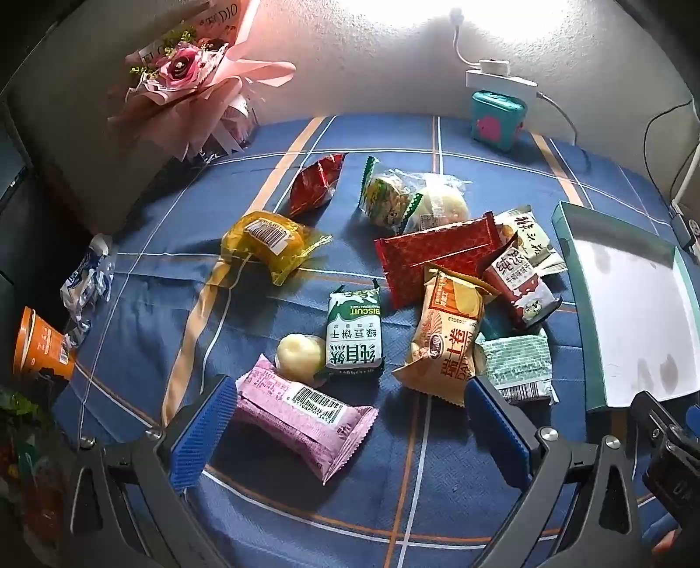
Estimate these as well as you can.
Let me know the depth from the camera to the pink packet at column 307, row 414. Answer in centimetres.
Approximately 16.2 centimetres.
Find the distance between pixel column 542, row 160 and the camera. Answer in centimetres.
Approximately 30.8 centimetres.
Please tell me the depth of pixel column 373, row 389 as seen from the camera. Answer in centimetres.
Approximately 19.7 centimetres.
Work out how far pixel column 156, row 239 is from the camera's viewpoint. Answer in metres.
Approximately 0.342 metres.
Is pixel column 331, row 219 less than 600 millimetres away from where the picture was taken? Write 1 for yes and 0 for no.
1
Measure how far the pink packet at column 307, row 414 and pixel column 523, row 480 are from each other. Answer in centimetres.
Approximately 13.5 centimetres.
